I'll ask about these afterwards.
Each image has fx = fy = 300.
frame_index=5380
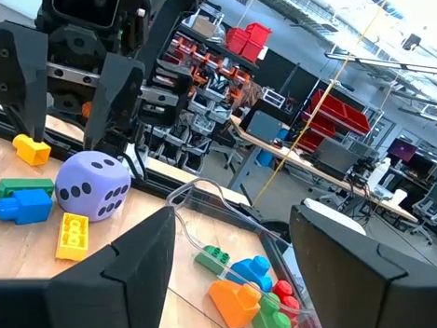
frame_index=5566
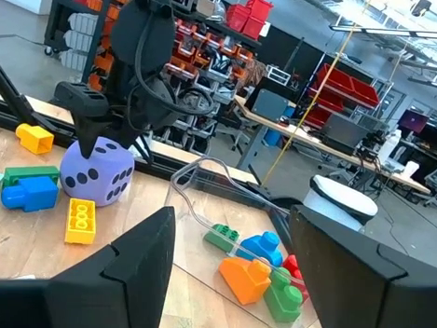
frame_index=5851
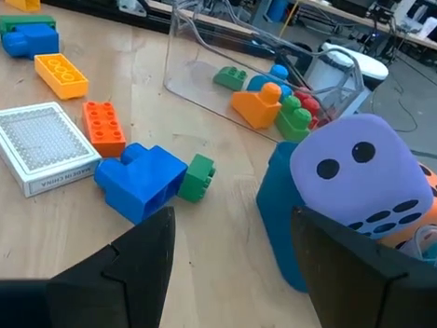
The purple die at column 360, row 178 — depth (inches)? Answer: 8.5 in
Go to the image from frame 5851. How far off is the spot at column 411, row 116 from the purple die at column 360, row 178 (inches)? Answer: 152.7 in
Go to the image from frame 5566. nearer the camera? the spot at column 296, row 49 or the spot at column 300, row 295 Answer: The spot at column 300, row 295
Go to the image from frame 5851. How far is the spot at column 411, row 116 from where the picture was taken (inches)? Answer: 136.1 in
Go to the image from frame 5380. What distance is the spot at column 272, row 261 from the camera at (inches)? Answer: 23.0 in
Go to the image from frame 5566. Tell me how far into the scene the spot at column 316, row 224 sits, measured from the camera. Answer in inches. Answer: 3.4 in
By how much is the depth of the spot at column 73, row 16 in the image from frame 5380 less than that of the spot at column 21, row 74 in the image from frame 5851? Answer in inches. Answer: 4.7 in
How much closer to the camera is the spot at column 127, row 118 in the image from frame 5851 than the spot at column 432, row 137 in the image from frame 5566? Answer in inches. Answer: 191.7 in
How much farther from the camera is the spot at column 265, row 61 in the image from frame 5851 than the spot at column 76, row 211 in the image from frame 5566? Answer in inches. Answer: 10.2 in
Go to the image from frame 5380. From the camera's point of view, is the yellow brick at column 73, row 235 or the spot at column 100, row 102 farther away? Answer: The yellow brick at column 73, row 235
